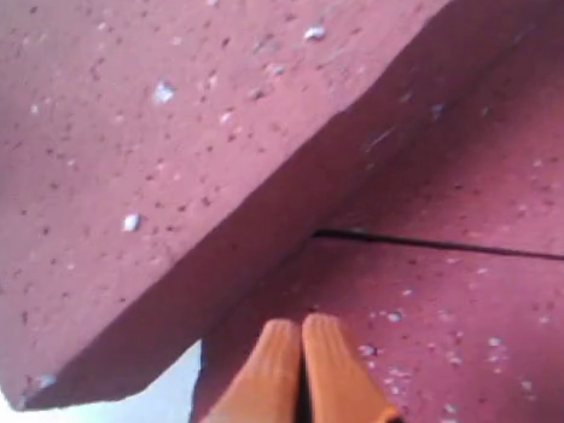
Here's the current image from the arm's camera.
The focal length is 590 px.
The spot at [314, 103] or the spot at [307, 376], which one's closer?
the spot at [307, 376]
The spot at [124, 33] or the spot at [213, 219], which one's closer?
the spot at [213, 219]
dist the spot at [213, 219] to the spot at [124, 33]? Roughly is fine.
approximately 62 millimetres
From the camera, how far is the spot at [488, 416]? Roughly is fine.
approximately 155 millimetres
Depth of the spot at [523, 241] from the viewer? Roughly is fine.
approximately 162 millimetres
